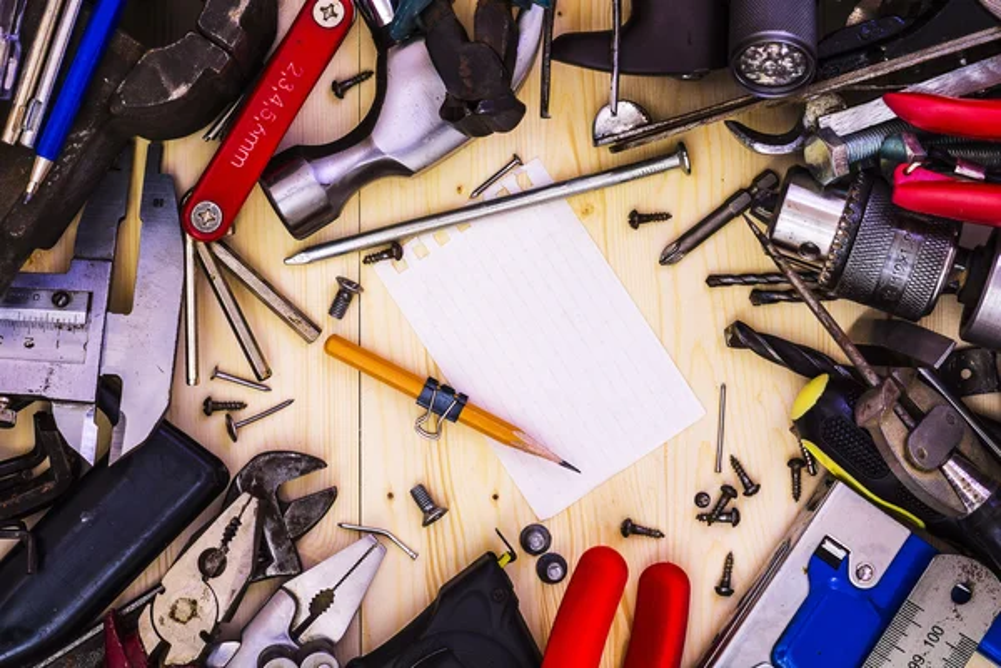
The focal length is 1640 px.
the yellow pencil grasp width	6 mm
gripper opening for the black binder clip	15 mm
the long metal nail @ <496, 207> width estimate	5 mm
